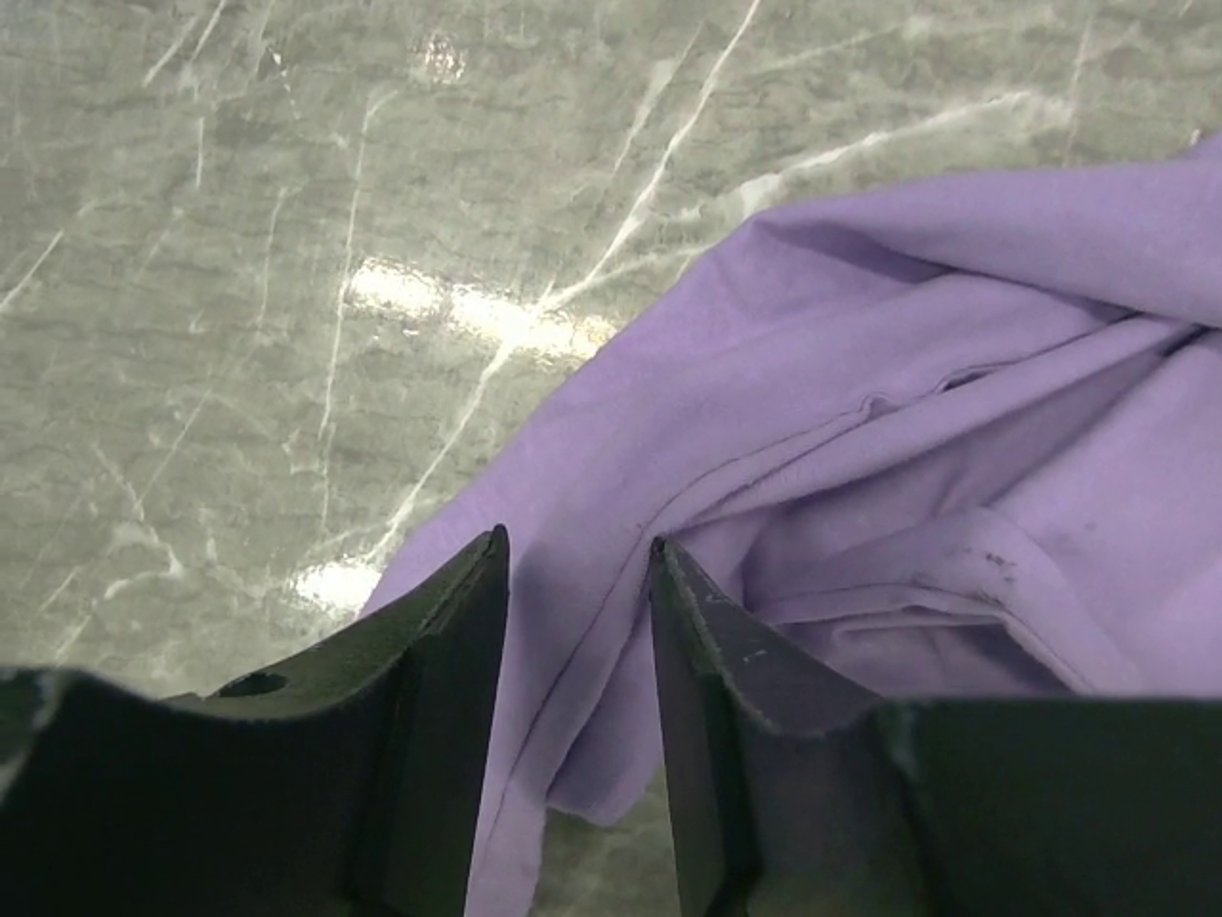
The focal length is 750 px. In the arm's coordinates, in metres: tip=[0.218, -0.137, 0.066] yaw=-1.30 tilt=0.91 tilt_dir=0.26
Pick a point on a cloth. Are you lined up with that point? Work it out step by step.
Cloth: at (919, 411)
Where the gripper would land if it went straight down: (581, 542)
Gap right in the picture: about 0.081 m
Gap up in the picture: about 0.033 m
Picture right, in the arm's axes = (cos(yaw), sin(yaw)) = (cos(-1.30), sin(-1.30)) = (0.267, -0.964)
Picture up, in the arm's axes = (-sin(yaw), cos(yaw)) = (0.964, 0.267)
Move = gap right * picture right + gap up * picture up = 0.081 * (0.267, -0.964) + 0.033 * (0.964, 0.267) = (0.053, -0.069) m
New position = tip + move = (0.218, -0.137) + (0.053, -0.069) = (0.271, -0.206) m
Distance to move = sqrt(0.053^2 + (-0.069)^2) = 0.087 m
Lined up (within 0.02 m)? 0.087 >= 0.02, so no
